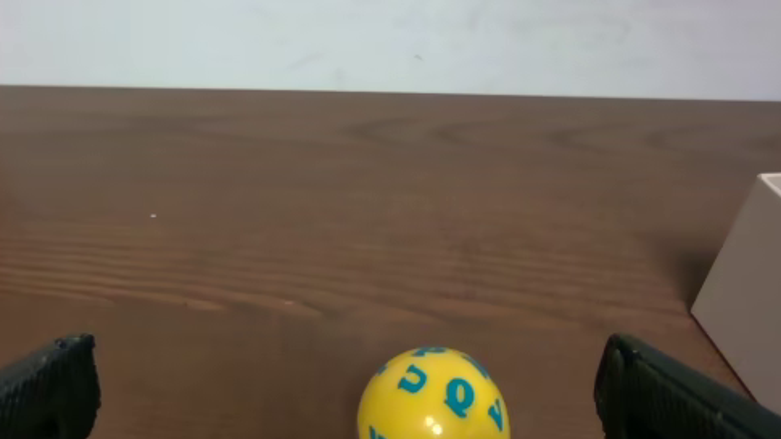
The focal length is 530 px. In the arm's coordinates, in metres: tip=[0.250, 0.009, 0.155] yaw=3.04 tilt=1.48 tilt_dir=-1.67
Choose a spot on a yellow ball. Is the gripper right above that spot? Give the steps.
Yellow ball: at (430, 409)
Going straight down, the gripper lands: below the picture
Offset right in the picture ≈ 0.036 m
Offset up in the picture ≈ 0.062 m
Picture right, in the arm's axes = (cos(yaw), sin(yaw)) = (cos(3.04), sin(3.04)) = (-0.995, 0.101)
Picture up, in the arm's axes = (-sin(yaw), cos(yaw)) = (-0.101, -0.995)
Move = offset right · picture right + offset up · picture up = 0.036 · (-0.995, 0.101) + 0.062 · (-0.101, -0.995) = (-0.042, -0.058) m
Target = tip + move = (0.250, 0.009) + (-0.042, -0.058) = (0.208, -0.049) m
Distance to move = √((-0.042)² + (-0.058)²) = 0.072 m
Lined up (within 0.02 m)? 0.072 ≥ 0.02, so no
